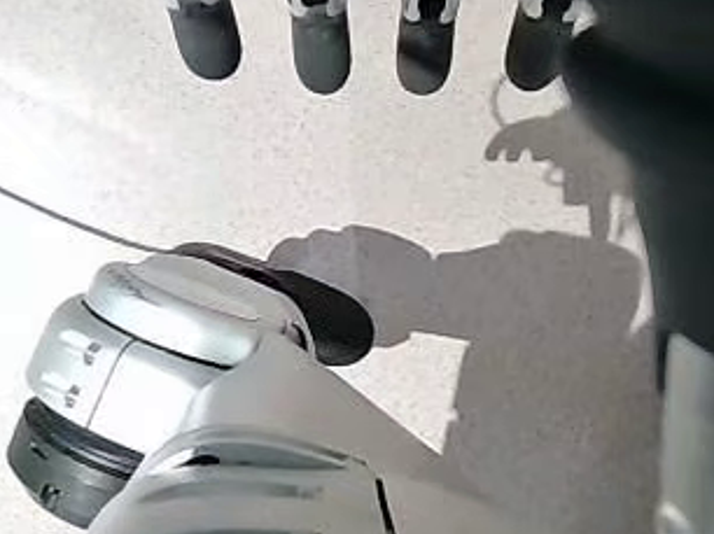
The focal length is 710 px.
A string stretched from the spot at pixel <253, 8> to the spot at pixel <136, 19> would measure 4 inches.
When the spot at pixel <136, 19> and the spot at pixel <407, 376> are compared by camera distance, the farther is the spot at pixel <407, 376>.
Straight-line distance, the spot at pixel <99, 178> to the spot at pixel <59, 33>: 5 inches.
A straight line from the spot at pixel <509, 453> to the spot at pixel <316, 278> would be 11 inches long.
In this photo, of the spot at pixel <59, 33> and the spot at pixel <509, 453>, the one closer to the camera is the spot at pixel <59, 33>.
The range from the camera to the spot at pixel <253, 8> is 26 inches.
From the viewpoint of this photo, the spot at pixel <316, 278> is 26 inches away.
In camera coordinates, the spot at pixel <99, 178> has a depth of 24 inches.
